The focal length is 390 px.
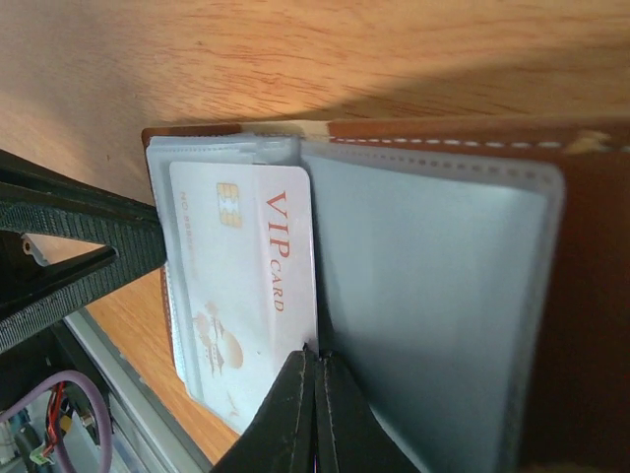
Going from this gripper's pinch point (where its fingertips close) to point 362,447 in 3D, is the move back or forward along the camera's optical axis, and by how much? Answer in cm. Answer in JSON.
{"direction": "back", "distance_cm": 4.2}

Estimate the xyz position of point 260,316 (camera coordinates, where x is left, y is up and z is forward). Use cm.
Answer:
(1.4, -2.3, 10.8)

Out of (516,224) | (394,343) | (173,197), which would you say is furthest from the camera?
(173,197)

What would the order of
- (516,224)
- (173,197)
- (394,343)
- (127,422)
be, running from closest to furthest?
(516,224) → (394,343) → (173,197) → (127,422)

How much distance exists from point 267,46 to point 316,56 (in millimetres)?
17

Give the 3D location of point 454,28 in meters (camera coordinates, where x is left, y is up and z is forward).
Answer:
(-0.024, 0.035, 0.065)

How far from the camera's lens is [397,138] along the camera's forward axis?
0.244 feet

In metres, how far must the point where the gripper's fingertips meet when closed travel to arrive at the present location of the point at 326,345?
0.007

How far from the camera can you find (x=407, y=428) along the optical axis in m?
0.086

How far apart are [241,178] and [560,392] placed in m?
0.081

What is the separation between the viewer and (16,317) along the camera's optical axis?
118 millimetres

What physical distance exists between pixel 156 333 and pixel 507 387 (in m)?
0.169

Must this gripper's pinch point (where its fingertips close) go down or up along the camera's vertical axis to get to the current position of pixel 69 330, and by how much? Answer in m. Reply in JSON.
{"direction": "down", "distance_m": 0.044}

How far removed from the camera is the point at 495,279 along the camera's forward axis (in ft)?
0.215

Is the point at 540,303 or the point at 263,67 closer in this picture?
the point at 540,303

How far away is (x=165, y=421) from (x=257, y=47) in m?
0.227

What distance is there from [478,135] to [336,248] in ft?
0.124

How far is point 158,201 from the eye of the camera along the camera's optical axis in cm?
13.3

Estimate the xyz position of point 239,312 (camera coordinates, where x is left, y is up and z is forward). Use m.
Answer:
(0.022, -0.024, 0.116)

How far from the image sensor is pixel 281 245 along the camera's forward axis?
0.096 metres

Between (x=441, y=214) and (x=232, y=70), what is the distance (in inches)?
2.82

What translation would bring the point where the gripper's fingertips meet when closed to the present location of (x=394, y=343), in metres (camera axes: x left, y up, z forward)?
(-0.017, 0.010, -0.013)

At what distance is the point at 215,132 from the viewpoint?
0.388 ft

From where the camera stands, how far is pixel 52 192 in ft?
0.440

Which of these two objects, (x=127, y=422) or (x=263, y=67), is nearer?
(x=263, y=67)

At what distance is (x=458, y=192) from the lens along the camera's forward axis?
0.218ft

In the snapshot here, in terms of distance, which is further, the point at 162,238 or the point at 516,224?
the point at 162,238
